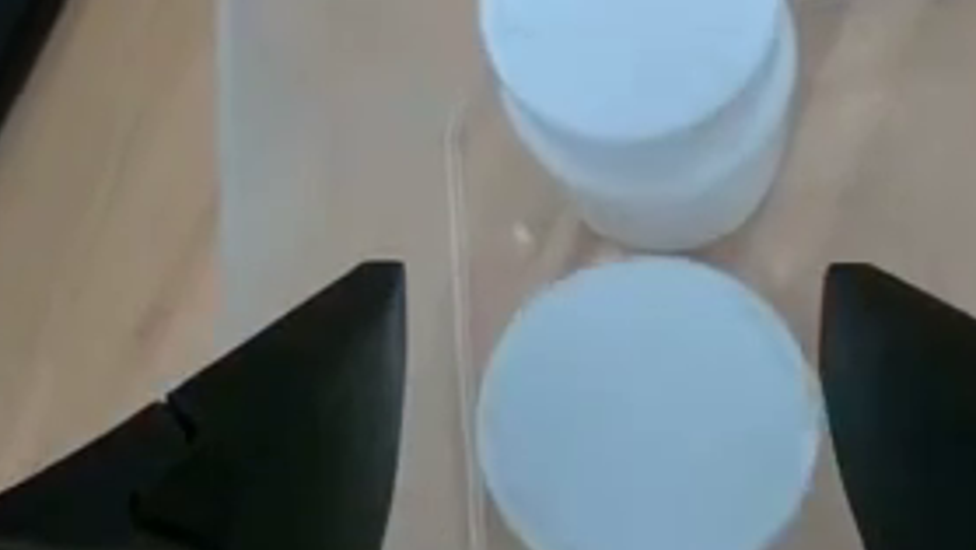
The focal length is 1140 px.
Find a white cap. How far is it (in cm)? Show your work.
Pixel: (648, 418)
Opposite edges: (527, 305), (767, 545)
Size in pixels = √((767 - 527)² + (545 - 305)²) = 339 px
Real size ≈ 3.7 cm
Distance from the camera = focal length × real size / size in pixels = 1140 × 3.7 / 339 = 12.4 cm
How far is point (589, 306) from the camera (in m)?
0.13
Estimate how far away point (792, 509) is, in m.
0.12
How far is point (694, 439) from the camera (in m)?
0.13
